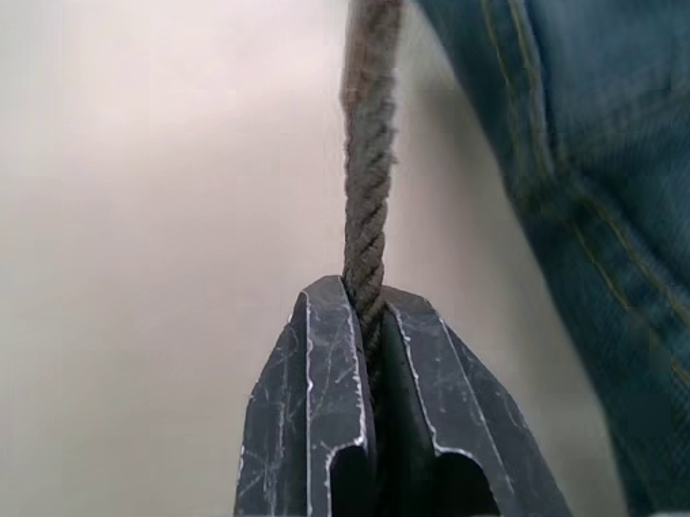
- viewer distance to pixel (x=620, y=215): 12 cm
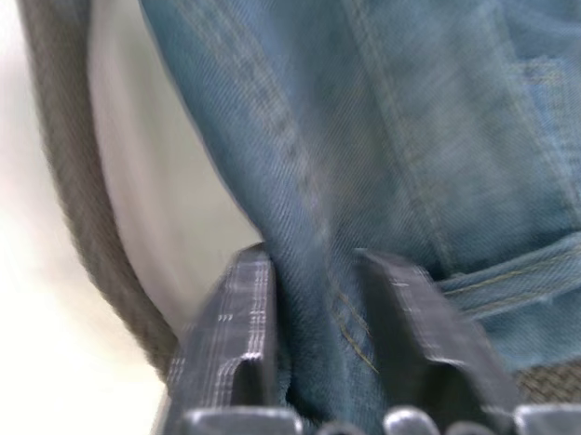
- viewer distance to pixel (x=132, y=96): 13 cm
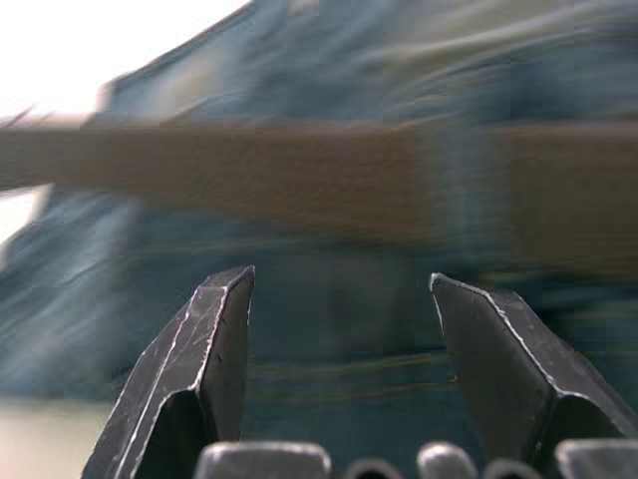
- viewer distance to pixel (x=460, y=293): 8 cm
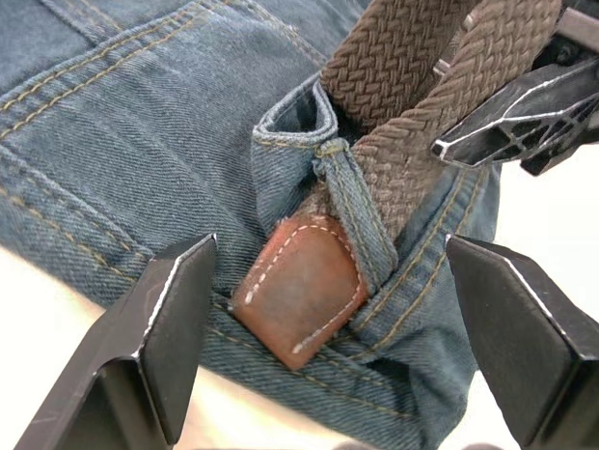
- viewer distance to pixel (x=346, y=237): 11 cm
